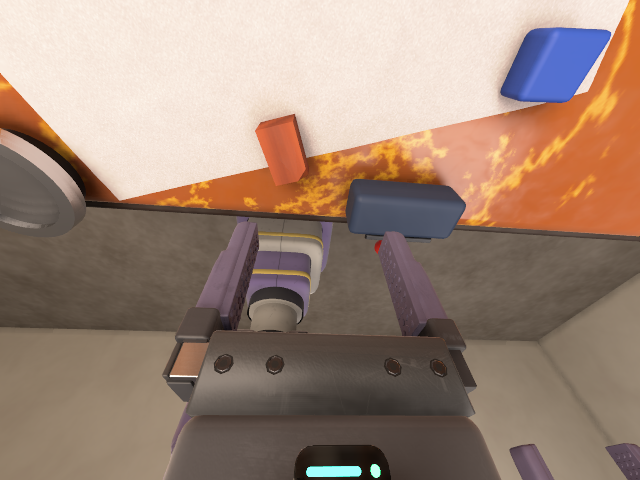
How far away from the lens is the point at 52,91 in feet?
0.738

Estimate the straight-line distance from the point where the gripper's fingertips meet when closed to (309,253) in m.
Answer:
0.422

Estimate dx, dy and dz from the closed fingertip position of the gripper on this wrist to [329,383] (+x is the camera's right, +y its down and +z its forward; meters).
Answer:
(0.002, 0.037, -0.072)

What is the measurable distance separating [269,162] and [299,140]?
0.039 metres

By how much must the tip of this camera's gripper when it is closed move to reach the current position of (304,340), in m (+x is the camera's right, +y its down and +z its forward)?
(-0.005, 0.030, -0.064)

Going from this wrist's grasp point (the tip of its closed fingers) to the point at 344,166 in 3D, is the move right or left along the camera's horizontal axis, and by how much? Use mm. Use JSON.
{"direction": "right", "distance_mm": 29}

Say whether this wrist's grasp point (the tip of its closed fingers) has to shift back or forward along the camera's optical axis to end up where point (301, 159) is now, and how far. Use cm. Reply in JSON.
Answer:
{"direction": "forward", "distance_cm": 11.3}

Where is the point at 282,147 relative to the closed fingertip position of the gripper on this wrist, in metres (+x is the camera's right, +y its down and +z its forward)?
(-0.039, -0.092, 0.104)

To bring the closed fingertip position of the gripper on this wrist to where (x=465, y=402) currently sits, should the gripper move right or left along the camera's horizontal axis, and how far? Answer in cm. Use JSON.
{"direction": "right", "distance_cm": 3.6}

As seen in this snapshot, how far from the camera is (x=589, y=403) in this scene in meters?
1.814

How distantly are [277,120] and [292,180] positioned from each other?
0.061 metres

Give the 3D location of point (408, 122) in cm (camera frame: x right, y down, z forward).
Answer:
(9.5, -12.6, 24.9)

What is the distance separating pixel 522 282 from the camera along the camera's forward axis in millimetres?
1635

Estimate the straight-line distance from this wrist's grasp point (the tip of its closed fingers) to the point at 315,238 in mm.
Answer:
422

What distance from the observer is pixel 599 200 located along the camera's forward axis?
1.048ft

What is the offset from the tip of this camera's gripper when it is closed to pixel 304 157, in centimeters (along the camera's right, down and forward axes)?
(-1.8, -9.0, 12.5)

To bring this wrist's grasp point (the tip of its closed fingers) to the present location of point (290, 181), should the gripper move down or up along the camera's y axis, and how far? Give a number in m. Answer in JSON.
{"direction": "up", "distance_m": 0.064}

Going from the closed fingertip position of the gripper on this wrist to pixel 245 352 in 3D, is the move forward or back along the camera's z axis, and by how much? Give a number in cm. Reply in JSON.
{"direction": "back", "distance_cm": 6.8}

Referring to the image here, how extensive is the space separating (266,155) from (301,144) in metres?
0.040

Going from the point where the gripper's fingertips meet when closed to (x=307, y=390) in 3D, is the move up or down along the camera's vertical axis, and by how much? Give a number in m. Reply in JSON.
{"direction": "down", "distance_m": 0.038}
